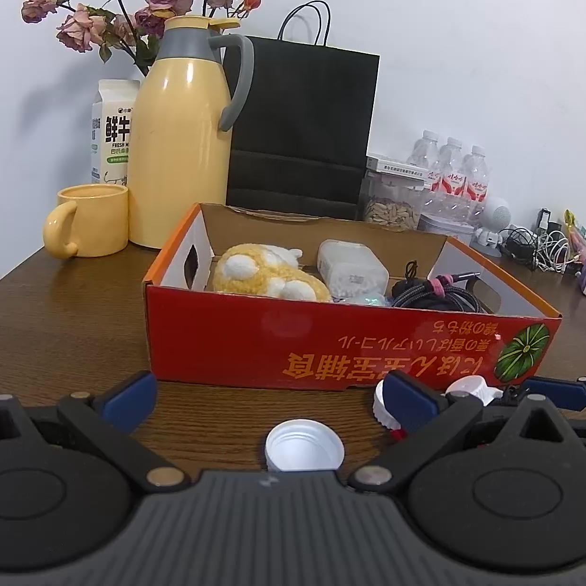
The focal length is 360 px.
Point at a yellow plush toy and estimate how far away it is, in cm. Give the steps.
Pixel: (267, 275)
Endpoints: (214, 265), (312, 275)
Span in pixels = √((312 − 214)² + (275 − 265)²) = 99 px
Physical span ≈ 7.8 cm
Depth = focal length × physical span / span in pixels = 360 × 7.8 / 99 = 28.4 cm
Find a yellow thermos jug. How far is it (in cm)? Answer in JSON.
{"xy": [182, 144], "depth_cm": 39.2}
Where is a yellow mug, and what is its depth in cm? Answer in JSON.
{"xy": [92, 220], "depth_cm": 37.7}
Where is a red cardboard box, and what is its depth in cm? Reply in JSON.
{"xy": [320, 348], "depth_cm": 21.4}
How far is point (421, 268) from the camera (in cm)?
44.3
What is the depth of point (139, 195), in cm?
41.6
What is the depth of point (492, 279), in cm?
32.8
